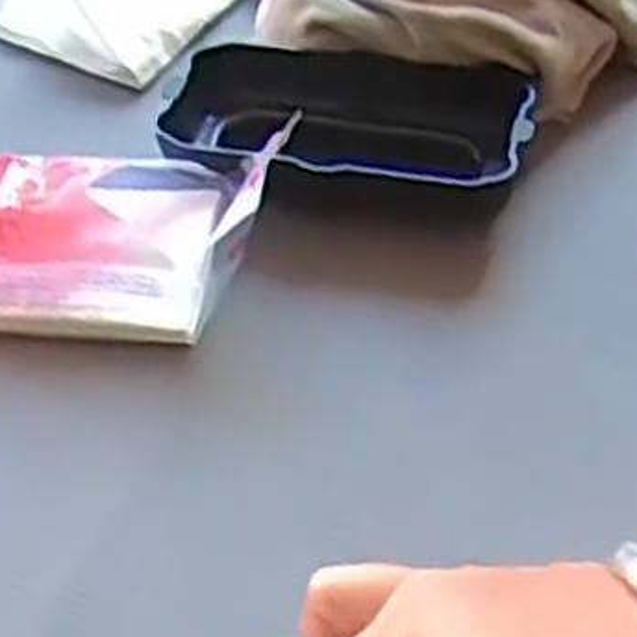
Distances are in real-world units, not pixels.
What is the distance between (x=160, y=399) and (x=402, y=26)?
138 mm

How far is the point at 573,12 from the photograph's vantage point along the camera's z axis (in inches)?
15.30

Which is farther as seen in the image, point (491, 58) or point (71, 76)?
point (71, 76)

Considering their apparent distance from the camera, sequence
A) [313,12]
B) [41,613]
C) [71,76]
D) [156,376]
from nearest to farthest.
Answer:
[41,613]
[156,376]
[313,12]
[71,76]

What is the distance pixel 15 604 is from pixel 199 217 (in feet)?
0.425

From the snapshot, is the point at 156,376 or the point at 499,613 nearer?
the point at 499,613

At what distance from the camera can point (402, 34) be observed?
38.4 centimetres

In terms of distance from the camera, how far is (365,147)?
15.79 inches

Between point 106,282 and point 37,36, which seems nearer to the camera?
point 106,282

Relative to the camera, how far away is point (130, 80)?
0.432m

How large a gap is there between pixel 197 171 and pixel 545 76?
0.373 feet

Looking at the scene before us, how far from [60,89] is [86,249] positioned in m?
0.109

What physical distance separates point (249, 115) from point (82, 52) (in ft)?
0.236

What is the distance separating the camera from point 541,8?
1.255 ft

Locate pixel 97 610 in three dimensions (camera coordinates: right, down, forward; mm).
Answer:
(-55, 73, 306)

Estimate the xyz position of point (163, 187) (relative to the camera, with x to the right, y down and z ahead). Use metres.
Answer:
(-0.048, -0.040, 0.382)

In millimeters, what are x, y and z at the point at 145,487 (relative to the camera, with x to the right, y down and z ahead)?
(-46, 45, 329)

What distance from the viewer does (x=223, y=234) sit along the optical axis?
35.6 cm

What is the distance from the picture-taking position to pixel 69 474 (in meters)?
0.333

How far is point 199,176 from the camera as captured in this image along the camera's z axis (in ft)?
1.229

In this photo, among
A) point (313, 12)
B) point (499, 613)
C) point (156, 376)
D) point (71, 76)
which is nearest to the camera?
point (499, 613)

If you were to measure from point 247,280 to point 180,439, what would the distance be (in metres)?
0.055

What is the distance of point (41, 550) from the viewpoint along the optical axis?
31.7cm
